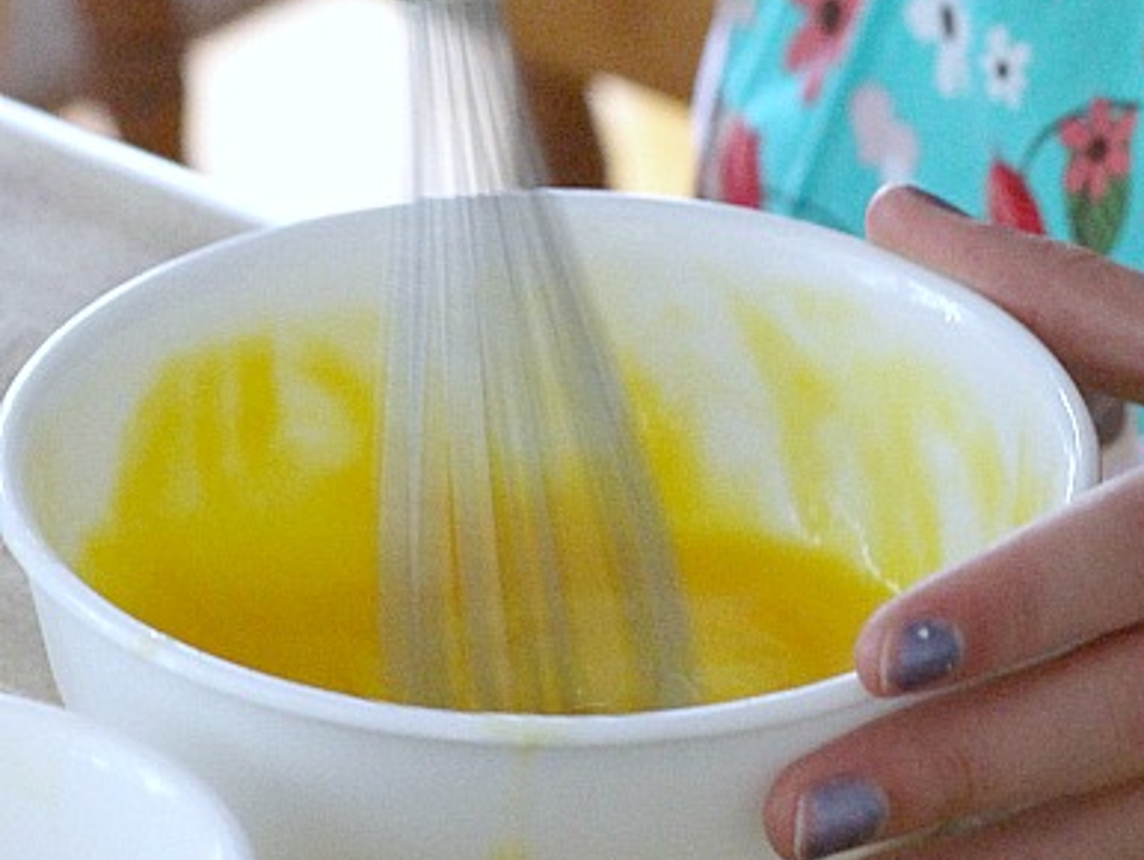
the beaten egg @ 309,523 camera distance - 0.816 m
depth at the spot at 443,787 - 0.689 m
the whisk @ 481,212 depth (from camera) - 0.761 m
